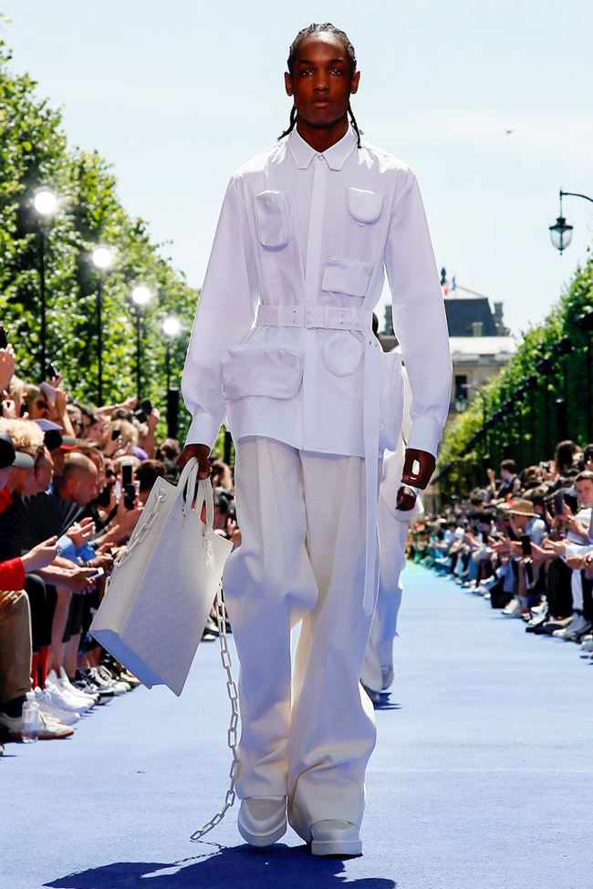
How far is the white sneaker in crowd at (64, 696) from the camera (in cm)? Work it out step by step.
Opposite edges: (47, 677), (82, 712)
Physical size ≈ 28.3 cm
Size in pixels = √((82 − 47)² + (712 − 677)²) = 49 px
Focal length ≈ 1790 px
Depth = focal length × physical size / size in pixels = 1790 × 28.3 / 49 = 1033.8 cm
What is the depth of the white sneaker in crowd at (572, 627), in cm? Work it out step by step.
Opposite edges: (556, 637), (582, 614)
Physical size ≈ 34.7 cm
Size in pixels = √((582 − 556)² + (637 − 614)²) = 35 px
Depth = focal length × physical size / size in pixels = 1790 × 34.7 / 35 = 1774.7 cm
